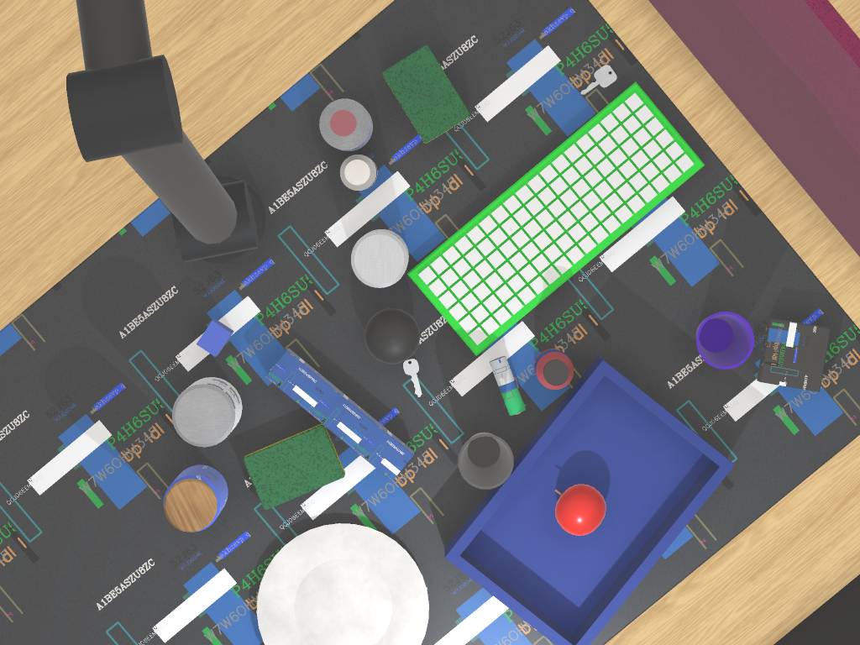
Question: How far is the sponge @ (426, 94) from me, looking through this camera (metres)?
Answer: approx. 2.83 m

Question: The box @ (794, 354) is how far from the camera (metres)?
Answer: approx. 2.85 m

Question: At what distance from the camera does the block @ (215, 338) appear (metres)?
Answer: approx. 2.84 m

